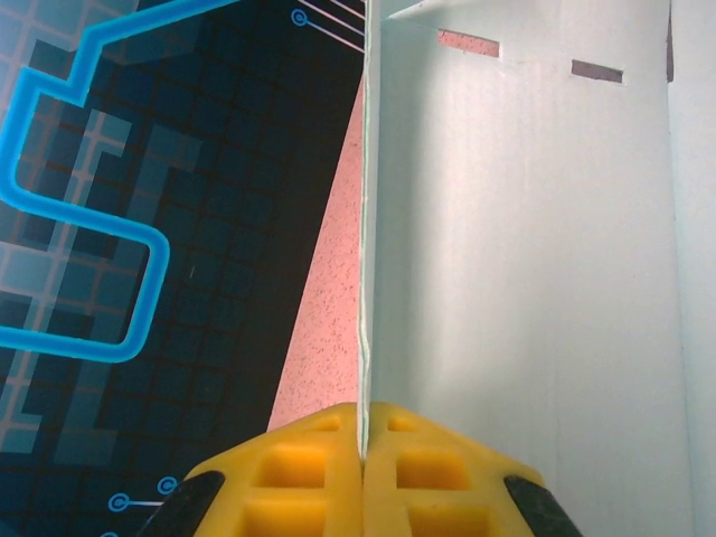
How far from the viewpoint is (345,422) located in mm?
81

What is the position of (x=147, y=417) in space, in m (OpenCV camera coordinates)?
(-0.203, 0.144, 0.416)

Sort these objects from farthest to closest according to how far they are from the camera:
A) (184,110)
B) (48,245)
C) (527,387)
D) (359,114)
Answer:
1. (359,114)
2. (184,110)
3. (48,245)
4. (527,387)

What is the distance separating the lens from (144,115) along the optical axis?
40.5 cm

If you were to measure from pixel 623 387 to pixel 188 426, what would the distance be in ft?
1.36

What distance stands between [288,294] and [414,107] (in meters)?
0.37

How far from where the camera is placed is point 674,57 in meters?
0.14

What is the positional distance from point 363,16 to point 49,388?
0.50 m

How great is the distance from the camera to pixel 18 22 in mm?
363

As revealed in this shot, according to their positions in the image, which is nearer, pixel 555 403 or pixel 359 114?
pixel 555 403

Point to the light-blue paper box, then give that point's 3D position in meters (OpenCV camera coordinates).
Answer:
(526, 257), at (0.047, -0.003, 0.122)

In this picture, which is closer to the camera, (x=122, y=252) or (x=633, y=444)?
(x=633, y=444)

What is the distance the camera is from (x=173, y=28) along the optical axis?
41.3cm

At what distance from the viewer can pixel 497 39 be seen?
0.409ft

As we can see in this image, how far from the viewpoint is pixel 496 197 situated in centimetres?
12.2

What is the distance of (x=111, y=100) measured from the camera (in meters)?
0.39

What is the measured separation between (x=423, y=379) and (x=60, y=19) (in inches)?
17.79

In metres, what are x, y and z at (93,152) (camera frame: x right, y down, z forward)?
(-0.239, -0.104, 0.389)
